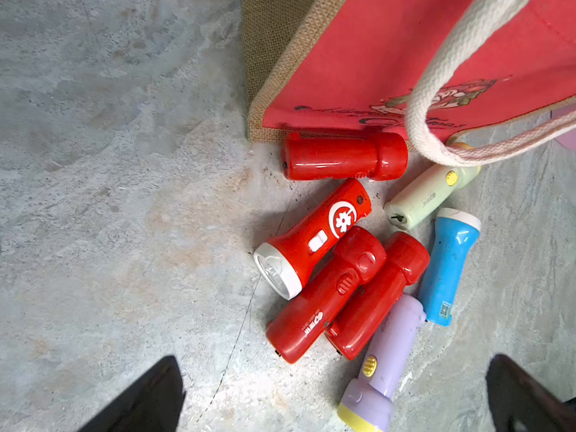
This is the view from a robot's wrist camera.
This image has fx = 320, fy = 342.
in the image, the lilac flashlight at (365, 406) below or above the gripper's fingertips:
Below.
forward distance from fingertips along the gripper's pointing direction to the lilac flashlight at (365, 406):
0.099 m.
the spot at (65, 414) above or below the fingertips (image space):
Below.
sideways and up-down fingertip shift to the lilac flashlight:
0.028 m right / 0.191 m down.
